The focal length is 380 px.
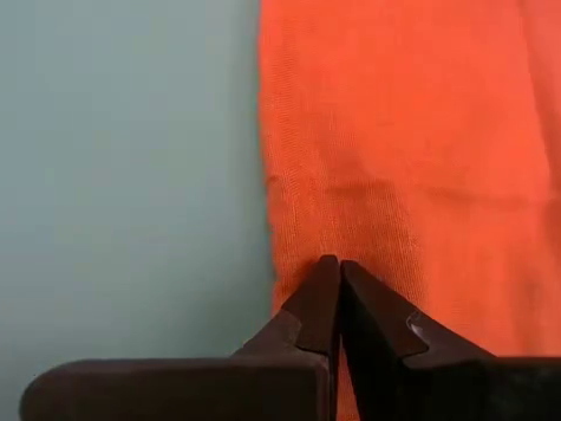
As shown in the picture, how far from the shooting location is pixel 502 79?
0.131 meters

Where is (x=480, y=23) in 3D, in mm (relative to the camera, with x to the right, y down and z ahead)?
(70, -66, 130)

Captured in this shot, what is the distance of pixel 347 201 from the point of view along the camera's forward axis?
0.115 m

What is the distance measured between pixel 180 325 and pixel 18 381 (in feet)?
0.134

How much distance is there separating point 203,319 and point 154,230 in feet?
0.094

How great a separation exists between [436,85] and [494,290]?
7.2 centimetres

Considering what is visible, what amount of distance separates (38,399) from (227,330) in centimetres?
7.3

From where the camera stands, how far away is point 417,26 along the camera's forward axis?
4.99 inches

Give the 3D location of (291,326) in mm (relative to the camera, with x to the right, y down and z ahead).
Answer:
(2, 21, 68)

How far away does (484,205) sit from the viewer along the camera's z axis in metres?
0.126

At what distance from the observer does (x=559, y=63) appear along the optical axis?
5.36 inches

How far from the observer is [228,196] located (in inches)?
4.48

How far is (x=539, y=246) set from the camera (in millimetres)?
129

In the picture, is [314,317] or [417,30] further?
[417,30]

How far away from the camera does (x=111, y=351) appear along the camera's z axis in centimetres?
10.4

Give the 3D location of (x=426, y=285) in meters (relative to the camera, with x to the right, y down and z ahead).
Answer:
(0.045, 0.023, 0.116)

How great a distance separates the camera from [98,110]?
0.111 m

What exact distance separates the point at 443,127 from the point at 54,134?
0.119m

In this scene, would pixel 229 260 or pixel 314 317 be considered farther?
pixel 229 260

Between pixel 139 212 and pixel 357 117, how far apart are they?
71mm
